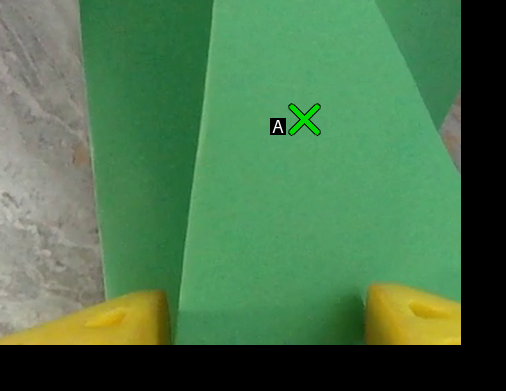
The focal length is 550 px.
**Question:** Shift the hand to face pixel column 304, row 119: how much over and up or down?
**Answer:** right by 0.005 metres, then up by 0.034 metres

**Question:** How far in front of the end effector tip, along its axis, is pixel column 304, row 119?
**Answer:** 0.006 metres

